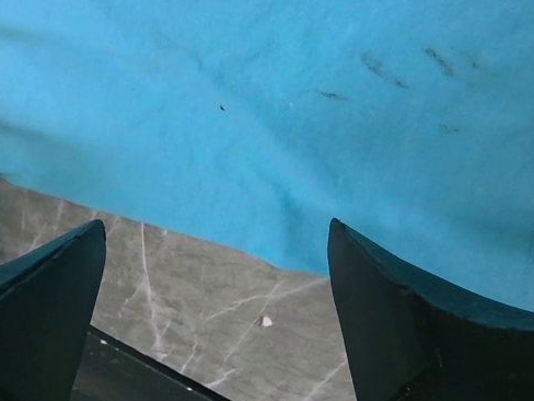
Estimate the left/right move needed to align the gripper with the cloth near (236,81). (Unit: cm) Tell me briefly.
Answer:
My estimate is 0.8 centimeters right.
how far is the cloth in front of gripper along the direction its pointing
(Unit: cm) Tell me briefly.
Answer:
Something like 9.7 centimeters.
